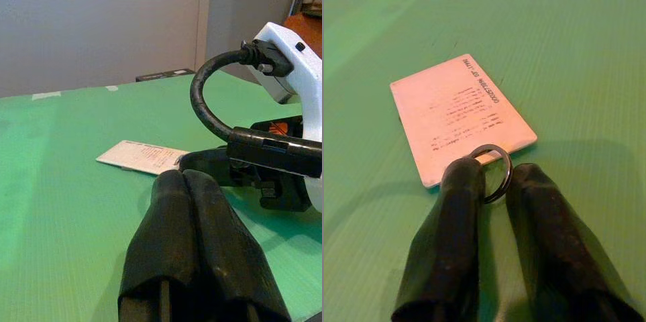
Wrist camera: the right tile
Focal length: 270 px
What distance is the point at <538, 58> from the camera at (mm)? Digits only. 160
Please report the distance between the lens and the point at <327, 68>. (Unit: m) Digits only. 0.202
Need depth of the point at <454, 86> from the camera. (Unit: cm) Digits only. 14.5
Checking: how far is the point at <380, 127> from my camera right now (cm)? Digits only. 15.1
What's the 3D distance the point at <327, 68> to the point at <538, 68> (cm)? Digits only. 16.0
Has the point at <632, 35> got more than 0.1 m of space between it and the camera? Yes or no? Yes
